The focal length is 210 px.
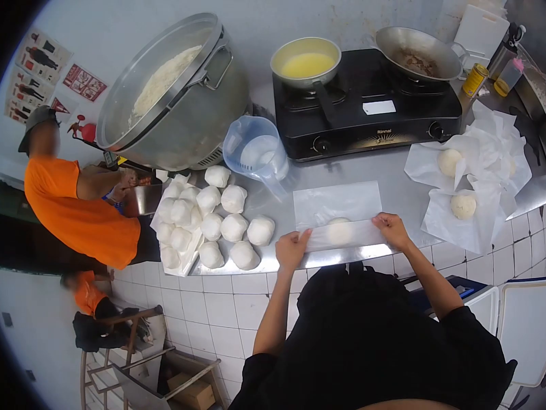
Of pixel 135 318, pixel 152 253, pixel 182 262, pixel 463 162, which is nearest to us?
pixel 463 162

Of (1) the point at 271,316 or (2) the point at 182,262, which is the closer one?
(1) the point at 271,316

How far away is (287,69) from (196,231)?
611mm

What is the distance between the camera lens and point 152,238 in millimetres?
936

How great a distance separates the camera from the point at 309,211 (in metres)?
0.588

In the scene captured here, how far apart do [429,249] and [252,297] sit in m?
1.302

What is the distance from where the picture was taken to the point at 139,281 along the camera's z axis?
6.349 ft

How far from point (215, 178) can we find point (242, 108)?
23.7cm

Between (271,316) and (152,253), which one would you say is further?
(152,253)

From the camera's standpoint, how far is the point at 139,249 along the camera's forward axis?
2.996 ft

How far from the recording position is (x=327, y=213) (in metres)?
0.573

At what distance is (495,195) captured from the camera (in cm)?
33.9

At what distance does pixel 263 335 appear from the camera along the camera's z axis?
39.0 centimetres

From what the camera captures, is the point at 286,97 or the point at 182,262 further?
the point at 182,262

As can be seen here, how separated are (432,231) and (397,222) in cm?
14.1

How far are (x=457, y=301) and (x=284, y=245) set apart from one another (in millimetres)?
437

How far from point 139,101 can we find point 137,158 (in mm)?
250

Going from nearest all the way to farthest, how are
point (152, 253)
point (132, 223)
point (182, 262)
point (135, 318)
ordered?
point (182, 262) → point (132, 223) → point (152, 253) → point (135, 318)

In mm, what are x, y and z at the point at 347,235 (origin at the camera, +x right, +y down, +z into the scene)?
(187, 78, 507)

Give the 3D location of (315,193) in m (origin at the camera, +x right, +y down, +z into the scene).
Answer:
(0.123, -0.035, 0.596)

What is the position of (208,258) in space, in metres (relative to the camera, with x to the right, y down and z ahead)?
(-0.204, 0.167, 0.621)

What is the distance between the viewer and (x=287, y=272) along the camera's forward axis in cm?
47.5

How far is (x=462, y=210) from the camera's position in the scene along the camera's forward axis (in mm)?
415
